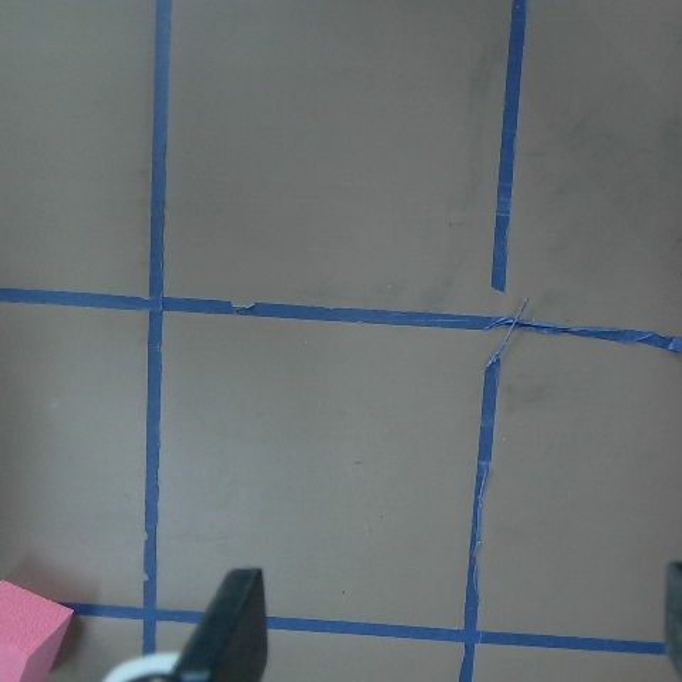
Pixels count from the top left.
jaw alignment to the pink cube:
28.9 cm left / 16.9 cm down
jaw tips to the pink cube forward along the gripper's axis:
26.7 cm
